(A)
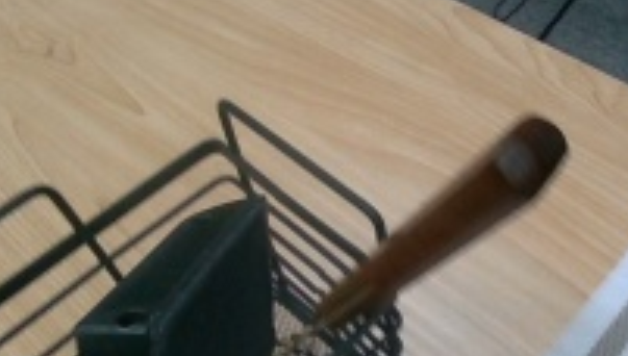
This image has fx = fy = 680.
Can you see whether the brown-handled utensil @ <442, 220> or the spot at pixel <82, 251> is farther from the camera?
The spot at pixel <82, 251>.

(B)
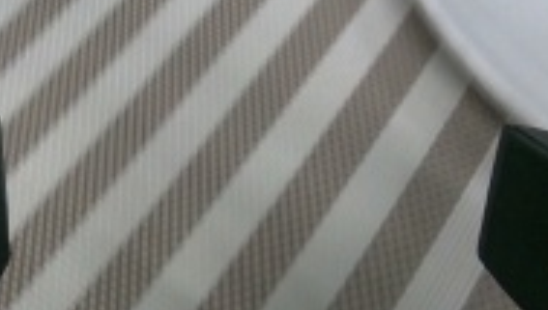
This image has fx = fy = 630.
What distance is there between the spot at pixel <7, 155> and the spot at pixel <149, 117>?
3.7 centimetres.

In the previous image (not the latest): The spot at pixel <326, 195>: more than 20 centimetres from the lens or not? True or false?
True.

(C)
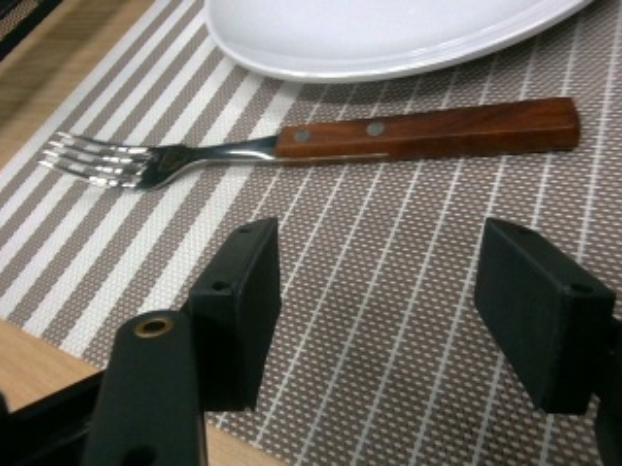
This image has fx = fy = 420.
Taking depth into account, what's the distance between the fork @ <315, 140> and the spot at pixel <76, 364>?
11.0 centimetres.

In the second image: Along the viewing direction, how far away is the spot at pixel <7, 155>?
15.1 centimetres.

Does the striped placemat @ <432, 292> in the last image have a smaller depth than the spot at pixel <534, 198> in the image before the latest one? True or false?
False.

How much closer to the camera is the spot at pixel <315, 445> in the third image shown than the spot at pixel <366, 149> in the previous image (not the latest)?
5.1 centimetres.

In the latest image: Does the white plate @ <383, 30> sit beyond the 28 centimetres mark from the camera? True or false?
False.

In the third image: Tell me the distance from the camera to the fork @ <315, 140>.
14.8 centimetres.

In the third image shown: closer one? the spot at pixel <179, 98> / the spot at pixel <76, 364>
The spot at pixel <76, 364>.

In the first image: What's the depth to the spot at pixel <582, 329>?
28.9 centimetres.

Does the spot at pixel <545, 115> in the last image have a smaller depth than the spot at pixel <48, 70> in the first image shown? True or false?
True.

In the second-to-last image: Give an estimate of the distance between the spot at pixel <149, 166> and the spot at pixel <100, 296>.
3.3 centimetres.

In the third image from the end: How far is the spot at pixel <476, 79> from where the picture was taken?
40.1 centimetres.

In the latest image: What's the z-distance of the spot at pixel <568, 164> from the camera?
12.1 centimetres.

